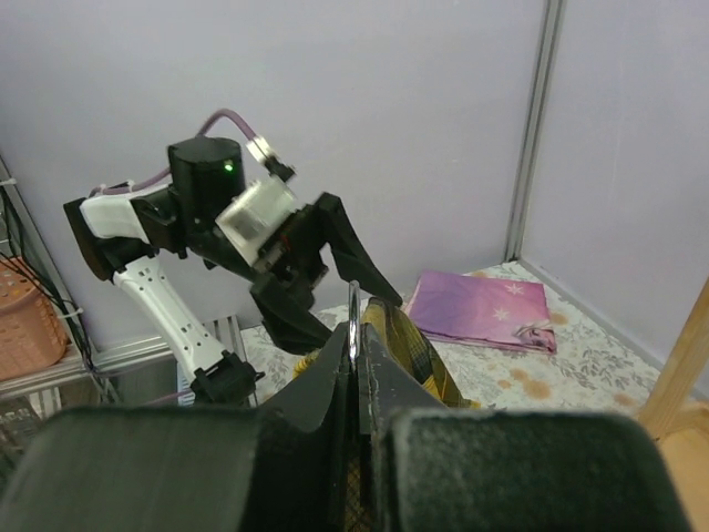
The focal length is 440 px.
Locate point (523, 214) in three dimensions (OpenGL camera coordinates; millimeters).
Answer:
(415, 142, -1087)

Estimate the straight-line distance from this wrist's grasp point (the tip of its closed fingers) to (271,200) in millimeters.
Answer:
184

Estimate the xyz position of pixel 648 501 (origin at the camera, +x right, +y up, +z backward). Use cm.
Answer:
(2.0, -1.6, -3.0)

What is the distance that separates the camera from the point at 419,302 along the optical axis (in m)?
0.96

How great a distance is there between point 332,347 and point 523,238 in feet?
3.62

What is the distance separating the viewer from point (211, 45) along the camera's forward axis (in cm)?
69.3

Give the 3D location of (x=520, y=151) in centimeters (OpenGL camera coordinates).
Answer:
(37.8, 28.0, -101.1)

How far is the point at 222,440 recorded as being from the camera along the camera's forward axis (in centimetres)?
3.3

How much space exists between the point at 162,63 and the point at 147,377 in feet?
1.90

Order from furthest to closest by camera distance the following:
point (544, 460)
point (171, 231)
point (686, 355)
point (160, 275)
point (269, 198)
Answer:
1. point (160, 275)
2. point (686, 355)
3. point (171, 231)
4. point (269, 198)
5. point (544, 460)

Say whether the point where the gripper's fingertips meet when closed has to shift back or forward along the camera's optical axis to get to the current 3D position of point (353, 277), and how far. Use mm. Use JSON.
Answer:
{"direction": "forward", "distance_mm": 254}

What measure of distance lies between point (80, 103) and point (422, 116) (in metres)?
0.61

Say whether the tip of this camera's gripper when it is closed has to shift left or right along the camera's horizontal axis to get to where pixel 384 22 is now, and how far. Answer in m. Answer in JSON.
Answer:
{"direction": "right", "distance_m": 0.048}

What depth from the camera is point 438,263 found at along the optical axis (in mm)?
1100

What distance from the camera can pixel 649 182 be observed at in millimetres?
758

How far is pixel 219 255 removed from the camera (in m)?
0.40

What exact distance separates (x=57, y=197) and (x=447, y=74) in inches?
29.39

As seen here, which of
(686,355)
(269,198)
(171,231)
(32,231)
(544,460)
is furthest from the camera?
(32,231)

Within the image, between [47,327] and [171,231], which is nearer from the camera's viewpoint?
[171,231]

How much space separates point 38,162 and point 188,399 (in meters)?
0.46

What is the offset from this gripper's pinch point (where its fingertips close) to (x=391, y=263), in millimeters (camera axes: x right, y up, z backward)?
(81, 37, -899)

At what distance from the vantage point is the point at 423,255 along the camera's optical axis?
3.513 feet

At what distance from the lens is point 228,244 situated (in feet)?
1.28

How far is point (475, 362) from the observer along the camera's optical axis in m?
0.82

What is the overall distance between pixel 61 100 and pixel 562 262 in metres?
1.02

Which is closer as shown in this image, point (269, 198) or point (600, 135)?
point (269, 198)

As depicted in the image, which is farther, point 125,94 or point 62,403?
point 62,403
